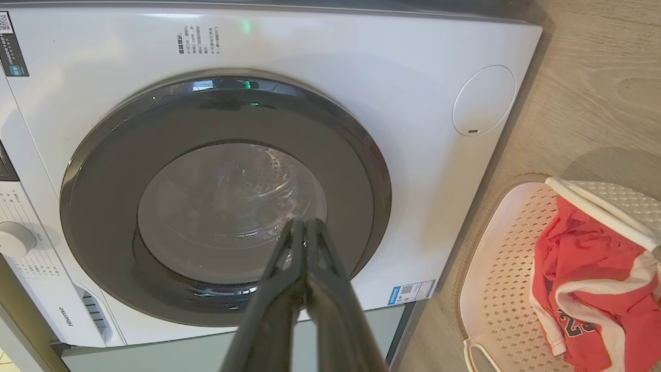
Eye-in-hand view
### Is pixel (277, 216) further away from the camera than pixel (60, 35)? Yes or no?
yes

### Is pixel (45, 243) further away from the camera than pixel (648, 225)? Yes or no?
yes

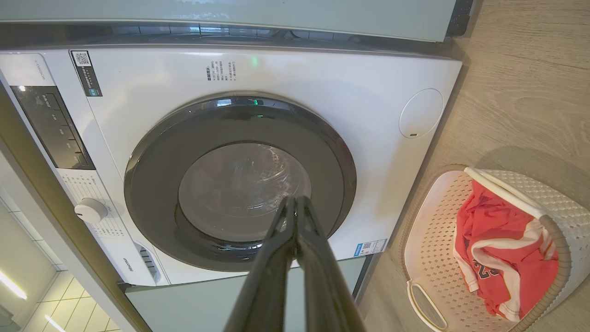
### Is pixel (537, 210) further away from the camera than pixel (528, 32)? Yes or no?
no

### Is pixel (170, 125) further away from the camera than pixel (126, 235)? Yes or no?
no

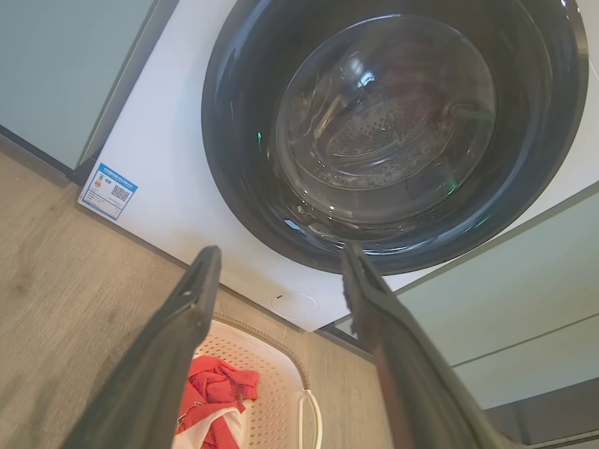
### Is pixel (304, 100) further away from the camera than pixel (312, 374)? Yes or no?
no

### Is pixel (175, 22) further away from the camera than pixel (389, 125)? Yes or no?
no

